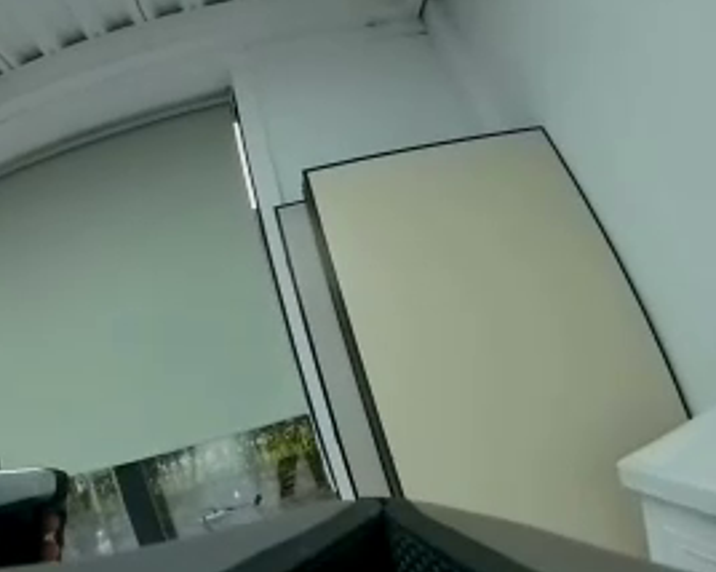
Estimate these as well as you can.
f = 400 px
Which of the two, the spot at pixel (423, 268) or the spot at pixel (423, 140), is further from the camera?
Answer: spot at pixel (423, 140)
Need depth of the spot at pixel (463, 244) from the camera. In metres, please. Just the number.
Answer: 1.19
Pick the farther one: the spot at pixel (36, 124) or the spot at pixel (658, 212).
Answer: spot at pixel (36, 124)
